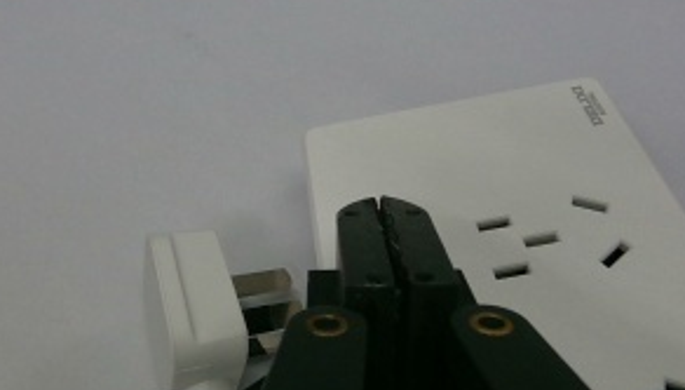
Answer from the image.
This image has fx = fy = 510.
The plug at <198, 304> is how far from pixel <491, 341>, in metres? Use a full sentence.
Between pixel <491, 341> and the plug at <198, 304>, the distance is 0.064 metres.
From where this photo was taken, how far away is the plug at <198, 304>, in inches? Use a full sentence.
Relative to the camera, the plug at <198, 304> sits at a depth of 4.2 inches.
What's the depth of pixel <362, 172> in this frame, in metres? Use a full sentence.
The distance between the lens and pixel <362, 172> is 0.135 metres.
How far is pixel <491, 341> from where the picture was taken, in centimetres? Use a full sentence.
The depth of pixel <491, 341> is 6.6 centimetres.
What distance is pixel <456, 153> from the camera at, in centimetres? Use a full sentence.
From the lens, pixel <456, 153> is about 13.4 centimetres away.
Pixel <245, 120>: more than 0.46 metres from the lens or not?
no
